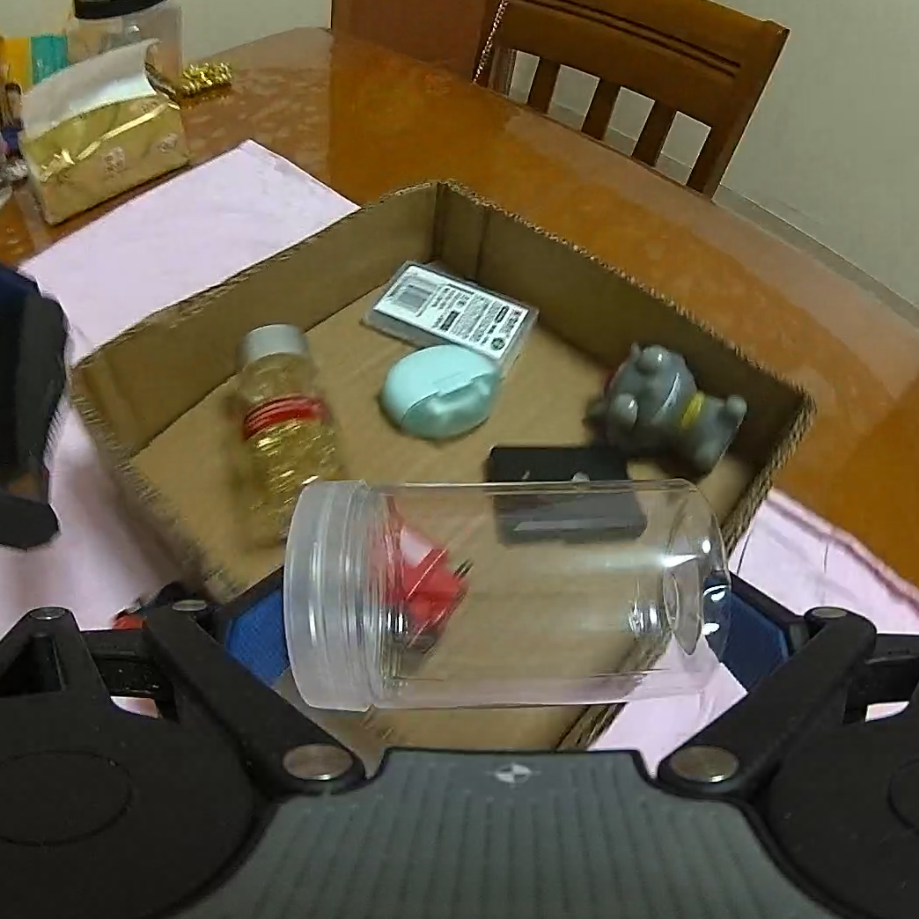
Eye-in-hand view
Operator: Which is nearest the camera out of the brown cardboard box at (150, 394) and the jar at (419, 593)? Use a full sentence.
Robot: For the brown cardboard box at (150, 394) versus the jar at (419, 593), closer to the camera is the jar.
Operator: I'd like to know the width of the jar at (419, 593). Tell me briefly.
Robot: The breadth of the jar at (419, 593) is about 41 millimeters.
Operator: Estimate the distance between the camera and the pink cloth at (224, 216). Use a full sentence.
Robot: From the viewpoint of this photo, the pink cloth at (224, 216) is 434 millimeters away.
